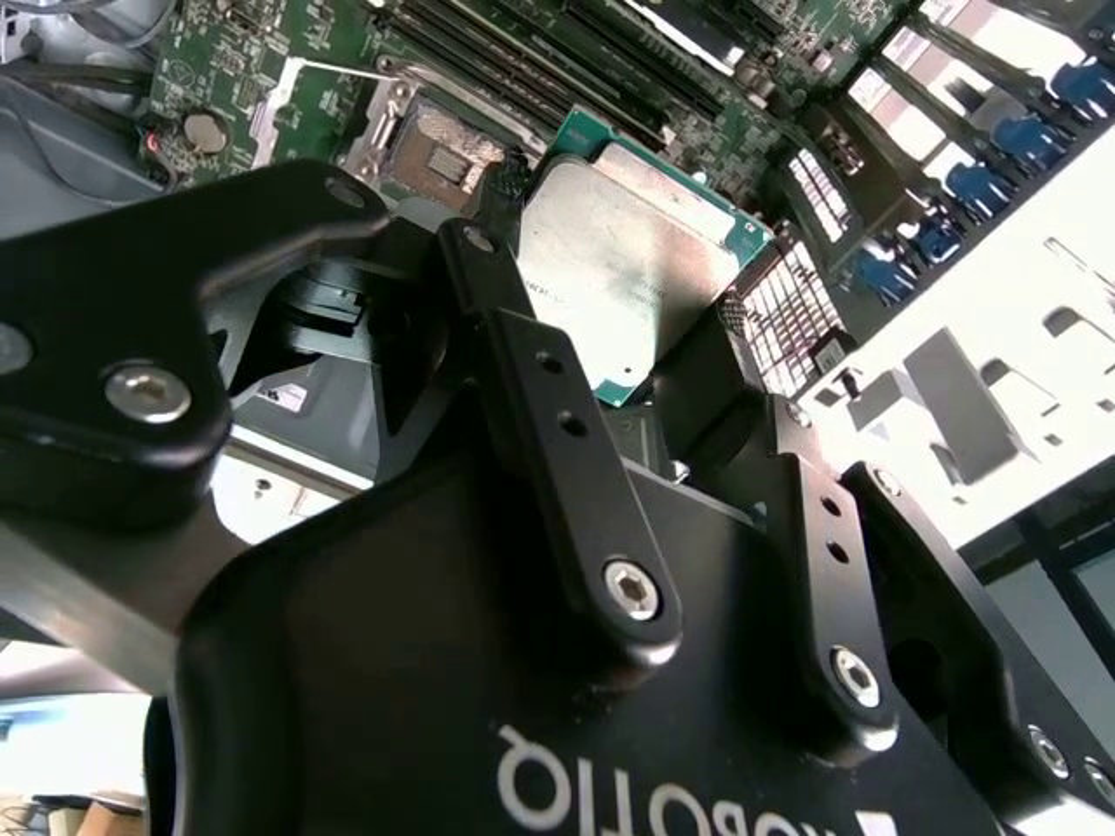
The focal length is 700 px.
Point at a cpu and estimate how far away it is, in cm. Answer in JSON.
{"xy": [636, 263], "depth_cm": 14.8}
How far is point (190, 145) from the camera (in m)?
0.36
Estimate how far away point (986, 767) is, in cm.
9.2
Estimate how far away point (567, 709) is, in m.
0.07
